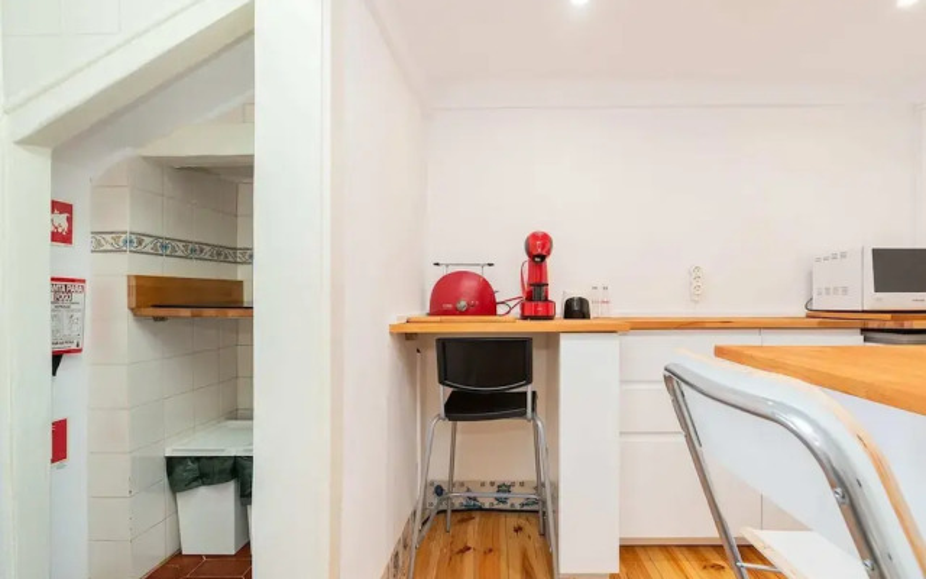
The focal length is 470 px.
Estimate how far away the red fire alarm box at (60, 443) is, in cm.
157.7
